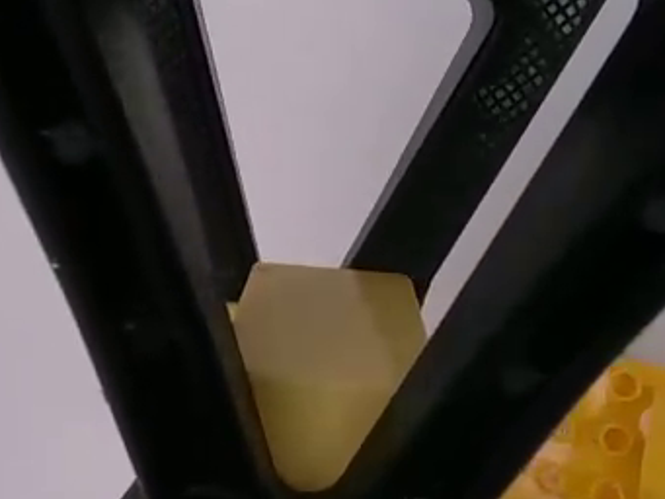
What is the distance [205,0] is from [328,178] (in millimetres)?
123

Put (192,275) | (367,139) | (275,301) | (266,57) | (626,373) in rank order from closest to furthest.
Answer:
(192,275) < (275,301) < (626,373) < (367,139) < (266,57)

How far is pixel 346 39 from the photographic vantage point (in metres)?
0.326

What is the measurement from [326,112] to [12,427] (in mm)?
206

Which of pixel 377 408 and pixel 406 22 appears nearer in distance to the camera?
pixel 377 408

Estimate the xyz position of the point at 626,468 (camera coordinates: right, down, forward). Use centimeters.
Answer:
(8.3, 6.2, 22.4)

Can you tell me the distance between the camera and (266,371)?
63mm

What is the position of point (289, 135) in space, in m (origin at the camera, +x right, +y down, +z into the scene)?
(-0.019, -0.049, 0.325)

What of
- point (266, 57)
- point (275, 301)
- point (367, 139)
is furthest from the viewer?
point (266, 57)

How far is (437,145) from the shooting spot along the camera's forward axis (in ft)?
0.306

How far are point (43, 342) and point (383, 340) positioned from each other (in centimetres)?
31.7

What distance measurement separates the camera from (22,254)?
374mm

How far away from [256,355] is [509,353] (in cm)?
2.4

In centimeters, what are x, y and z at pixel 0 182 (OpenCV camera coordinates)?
(-17.9, -3.6, 39.6)

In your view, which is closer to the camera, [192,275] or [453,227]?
[192,275]

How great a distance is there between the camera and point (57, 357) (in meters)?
0.348

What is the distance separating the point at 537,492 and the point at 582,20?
17.6 centimetres

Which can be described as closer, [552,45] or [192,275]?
[192,275]

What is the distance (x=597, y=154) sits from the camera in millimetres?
50

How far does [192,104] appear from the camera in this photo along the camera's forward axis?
0.291ft

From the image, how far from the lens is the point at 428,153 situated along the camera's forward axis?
0.094m

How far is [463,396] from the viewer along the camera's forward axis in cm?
5.3

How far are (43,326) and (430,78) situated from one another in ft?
0.695
